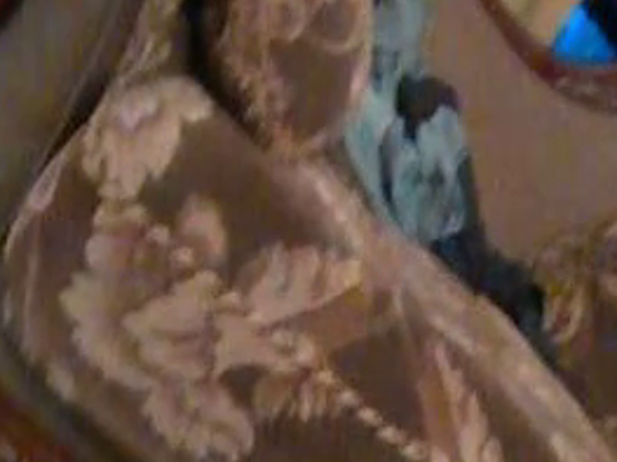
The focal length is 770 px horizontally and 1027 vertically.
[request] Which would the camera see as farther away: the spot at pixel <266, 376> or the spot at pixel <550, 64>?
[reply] the spot at pixel <550, 64>
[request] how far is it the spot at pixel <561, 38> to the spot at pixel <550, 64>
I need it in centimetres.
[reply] approx. 63.8 centimeters
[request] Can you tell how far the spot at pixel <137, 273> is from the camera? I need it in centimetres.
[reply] approx. 65.1 centimeters
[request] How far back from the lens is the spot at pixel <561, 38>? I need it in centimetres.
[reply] approx. 211.1 centimeters
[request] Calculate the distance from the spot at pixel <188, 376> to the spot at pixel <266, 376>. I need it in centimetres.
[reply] approx. 6.6 centimeters
